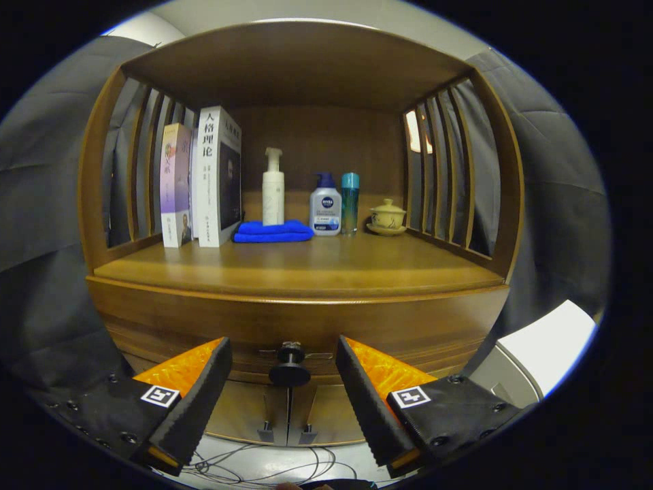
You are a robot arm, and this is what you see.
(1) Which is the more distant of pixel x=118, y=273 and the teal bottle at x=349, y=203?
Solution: teal bottle at x=349, y=203
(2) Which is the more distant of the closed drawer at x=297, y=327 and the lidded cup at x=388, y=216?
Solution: lidded cup
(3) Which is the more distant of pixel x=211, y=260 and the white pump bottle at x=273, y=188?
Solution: white pump bottle at x=273, y=188
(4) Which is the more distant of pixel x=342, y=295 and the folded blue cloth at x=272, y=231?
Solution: folded blue cloth at x=272, y=231
